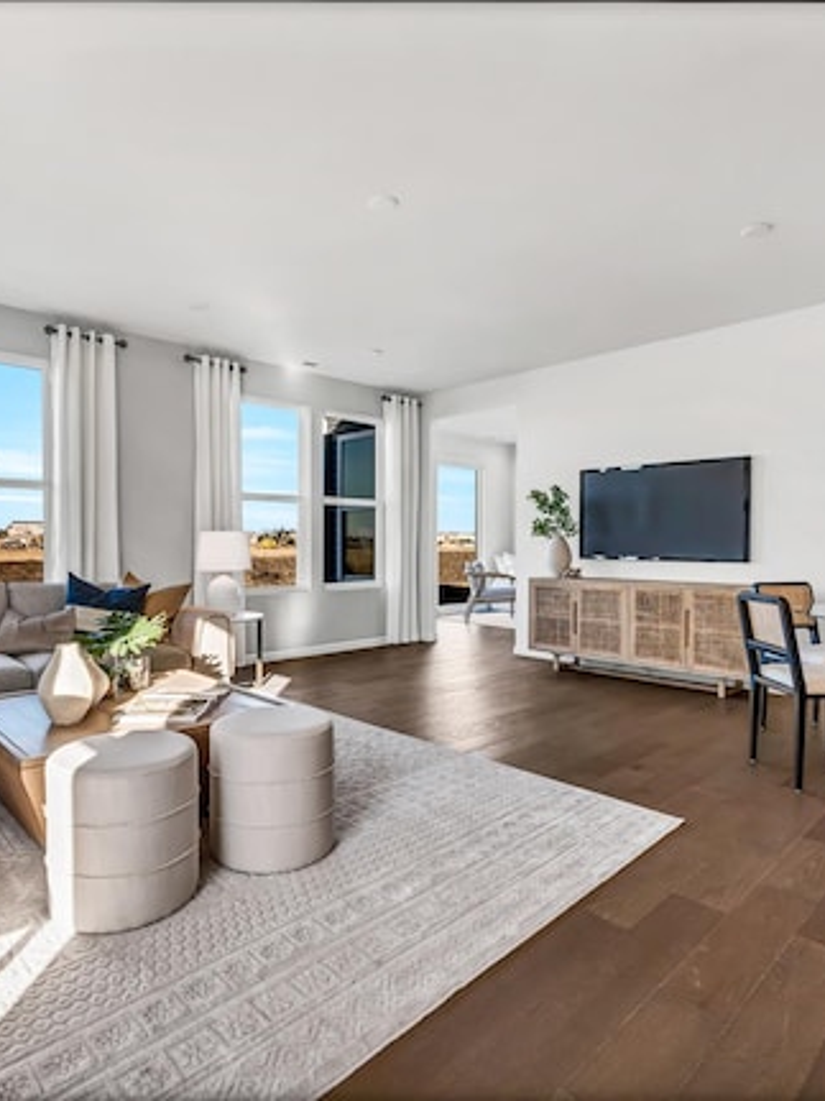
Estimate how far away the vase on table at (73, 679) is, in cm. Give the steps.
Opposite edges: (45, 712), (96, 661)
Real size ≈ 25.8 cm
Size in the image = √((96 − 45)² + (712 − 661)²) = 72 px
Focal length ≈ 670 px
Distance from the camera = focal length × real size ÷ size in the image = 670 × 25.8 ÷ 72 = 240.1 cm
